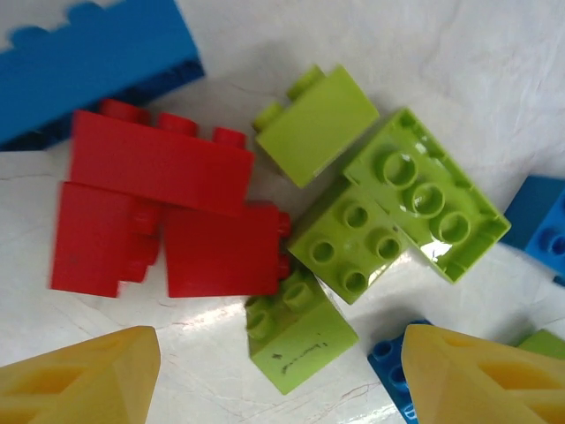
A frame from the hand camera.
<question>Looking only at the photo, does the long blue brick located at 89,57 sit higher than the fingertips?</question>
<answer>Yes.</answer>
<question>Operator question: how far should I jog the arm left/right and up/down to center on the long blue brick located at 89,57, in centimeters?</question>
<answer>Roughly 4.9 cm left and 7.0 cm up.</answer>
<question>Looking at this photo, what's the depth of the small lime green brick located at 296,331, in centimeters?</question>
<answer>The small lime green brick located at 296,331 sits about 11.0 cm away.</answer>
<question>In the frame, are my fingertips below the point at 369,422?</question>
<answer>No.</answer>
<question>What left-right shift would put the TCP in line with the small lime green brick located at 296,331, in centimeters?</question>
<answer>That's 0.5 cm right.</answer>
